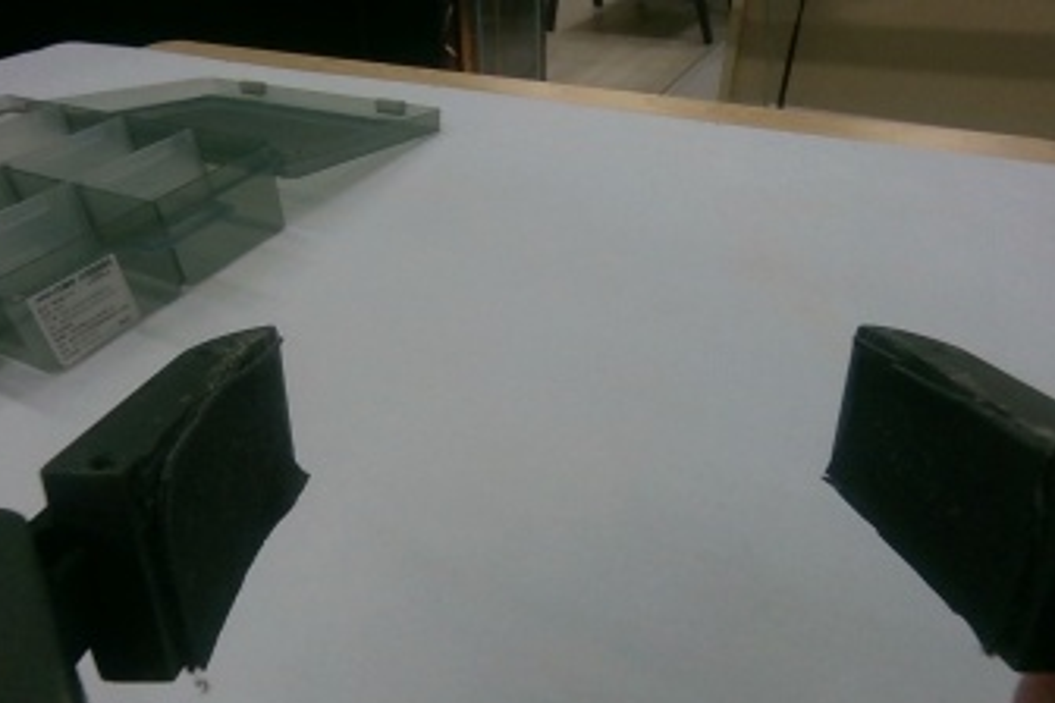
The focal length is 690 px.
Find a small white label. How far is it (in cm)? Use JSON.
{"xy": [83, 305], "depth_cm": 24.4}
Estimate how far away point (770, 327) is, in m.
0.251
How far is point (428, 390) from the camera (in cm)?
23.1
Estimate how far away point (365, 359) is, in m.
0.247
